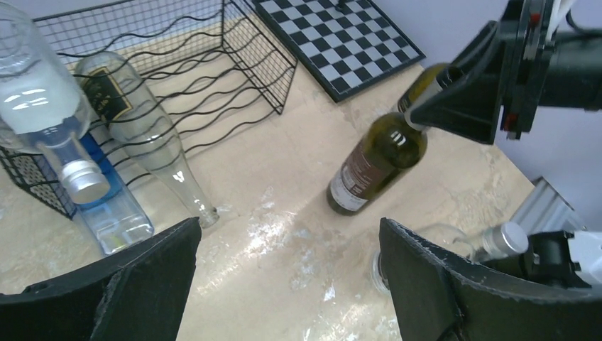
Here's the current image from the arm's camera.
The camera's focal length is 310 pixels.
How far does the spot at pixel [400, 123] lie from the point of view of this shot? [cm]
Roughly 34.6 centimetres.
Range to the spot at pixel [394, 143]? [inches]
Roughly 13.6 inches.
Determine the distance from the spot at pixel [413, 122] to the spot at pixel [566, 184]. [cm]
Roughly 61.5 centimetres.
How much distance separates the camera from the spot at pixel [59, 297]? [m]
Roughly 0.062 metres.
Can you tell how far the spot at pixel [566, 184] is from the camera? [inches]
Roughly 27.0 inches.
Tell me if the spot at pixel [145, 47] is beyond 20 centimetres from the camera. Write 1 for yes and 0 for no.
1
